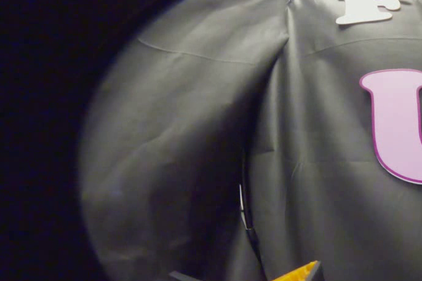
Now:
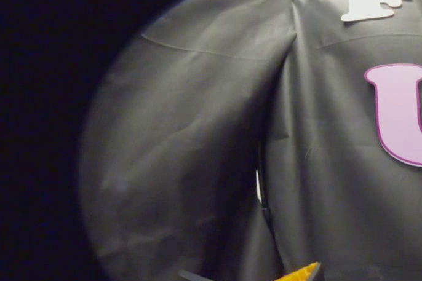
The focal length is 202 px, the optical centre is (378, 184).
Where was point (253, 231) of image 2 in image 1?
[237, 252]
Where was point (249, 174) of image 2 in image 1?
[232, 190]
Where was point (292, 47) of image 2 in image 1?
[283, 51]
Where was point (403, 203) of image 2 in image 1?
[402, 225]
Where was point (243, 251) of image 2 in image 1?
[227, 275]
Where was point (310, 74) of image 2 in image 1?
[301, 80]
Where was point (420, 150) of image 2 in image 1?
[421, 165]
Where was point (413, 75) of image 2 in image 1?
[414, 82]
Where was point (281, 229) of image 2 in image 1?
[267, 252]
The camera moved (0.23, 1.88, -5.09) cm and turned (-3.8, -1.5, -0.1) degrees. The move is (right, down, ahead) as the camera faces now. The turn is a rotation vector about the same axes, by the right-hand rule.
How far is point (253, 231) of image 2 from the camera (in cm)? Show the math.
Same point in image 1: (237, 252)
Lens distortion: too large to triangulate
Estimated depth ~ 39.3 cm
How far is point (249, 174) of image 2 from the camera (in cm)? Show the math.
Same point in image 1: (232, 190)
Lens distortion: too large to triangulate
Estimated depth ~ 38.8 cm
